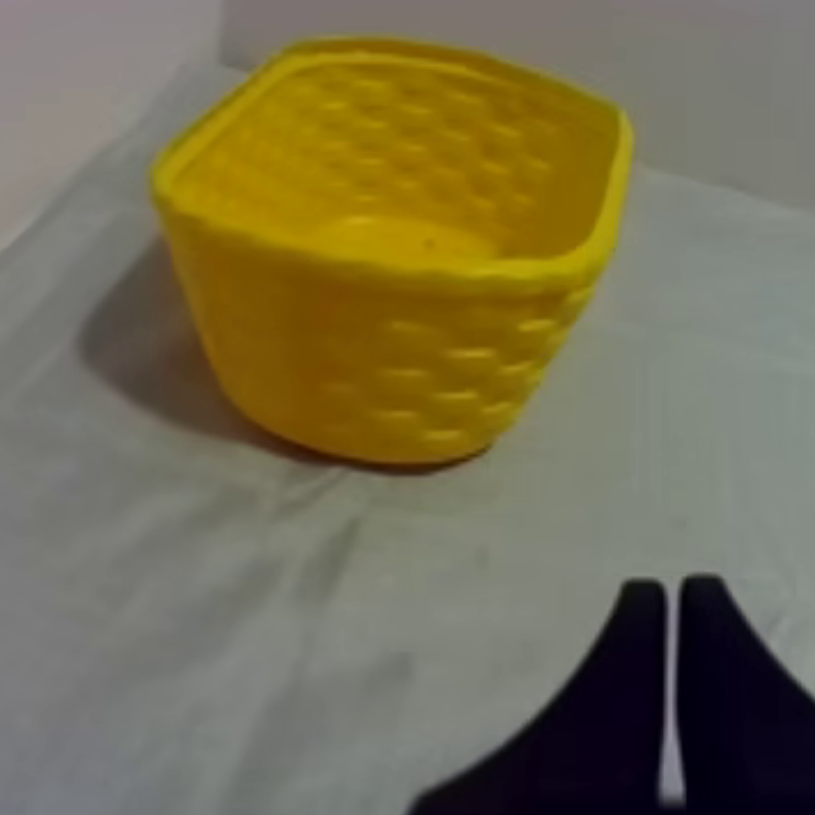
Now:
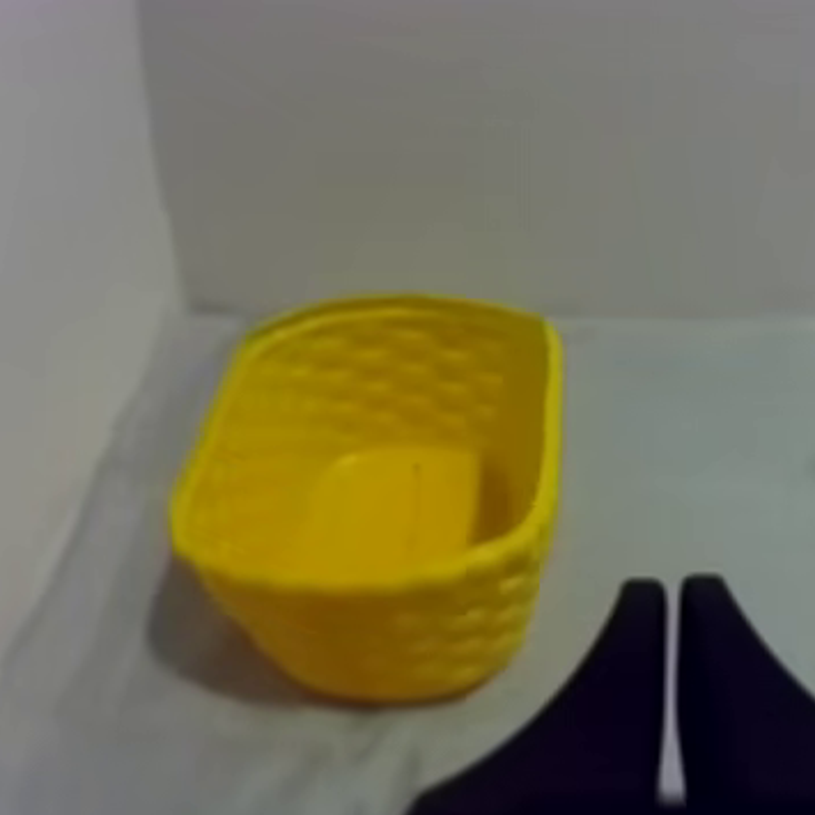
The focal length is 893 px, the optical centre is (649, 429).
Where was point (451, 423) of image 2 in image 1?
[478, 208]
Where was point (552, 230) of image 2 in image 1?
[625, 66]
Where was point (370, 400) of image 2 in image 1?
[399, 161]
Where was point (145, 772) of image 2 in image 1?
[29, 476]
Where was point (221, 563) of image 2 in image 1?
[202, 211]
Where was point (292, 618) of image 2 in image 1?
[264, 298]
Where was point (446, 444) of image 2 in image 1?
[466, 230]
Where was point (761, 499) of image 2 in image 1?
[794, 369]
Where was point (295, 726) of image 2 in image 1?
[220, 463]
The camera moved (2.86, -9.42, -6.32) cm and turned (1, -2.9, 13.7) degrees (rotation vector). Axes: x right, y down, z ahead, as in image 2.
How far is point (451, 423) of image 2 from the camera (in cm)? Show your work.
Match in image 1: (478, 208)
Lens distortion: too large to triangulate
Estimated depth: about 58.4 cm
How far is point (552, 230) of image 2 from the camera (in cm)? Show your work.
Match in image 1: (625, 66)
Lens distortion: too large to triangulate
Estimated depth: about 69.8 cm
